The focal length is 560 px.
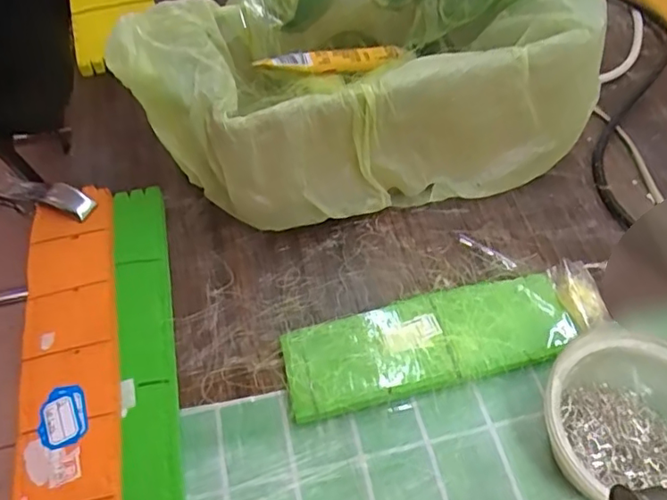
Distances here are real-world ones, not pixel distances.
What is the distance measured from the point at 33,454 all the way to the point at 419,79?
299mm

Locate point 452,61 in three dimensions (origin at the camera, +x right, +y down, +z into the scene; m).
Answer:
(0.072, -0.114, 0.337)

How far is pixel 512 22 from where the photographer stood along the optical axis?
1.238 feet

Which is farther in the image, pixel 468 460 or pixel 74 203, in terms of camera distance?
pixel 74 203

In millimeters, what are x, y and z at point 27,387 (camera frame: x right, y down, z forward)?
(-172, 77, 312)

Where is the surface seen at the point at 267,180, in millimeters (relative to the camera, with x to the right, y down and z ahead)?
(-42, -43, 349)

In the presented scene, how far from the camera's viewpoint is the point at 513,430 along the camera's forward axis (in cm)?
31.5

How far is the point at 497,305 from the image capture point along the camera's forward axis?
34.8 centimetres

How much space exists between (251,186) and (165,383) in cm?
12.9

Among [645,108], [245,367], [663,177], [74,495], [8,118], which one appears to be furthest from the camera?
[8,118]

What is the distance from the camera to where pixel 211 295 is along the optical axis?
14.39 inches

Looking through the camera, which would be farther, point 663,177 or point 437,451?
point 663,177

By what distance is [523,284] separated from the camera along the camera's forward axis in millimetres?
358

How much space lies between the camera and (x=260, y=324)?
1.167ft

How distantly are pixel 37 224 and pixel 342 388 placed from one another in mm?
230

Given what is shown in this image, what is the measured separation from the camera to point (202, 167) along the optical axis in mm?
368

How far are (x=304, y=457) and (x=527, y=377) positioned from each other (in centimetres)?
14.0

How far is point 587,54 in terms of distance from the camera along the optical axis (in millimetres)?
361

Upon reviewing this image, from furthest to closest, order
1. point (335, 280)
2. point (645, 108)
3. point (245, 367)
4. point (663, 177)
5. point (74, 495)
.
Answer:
point (645, 108) → point (663, 177) → point (335, 280) → point (245, 367) → point (74, 495)

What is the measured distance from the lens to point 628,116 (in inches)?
18.84

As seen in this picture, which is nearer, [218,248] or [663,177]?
[218,248]

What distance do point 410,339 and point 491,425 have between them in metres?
0.066

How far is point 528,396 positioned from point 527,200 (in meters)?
0.155
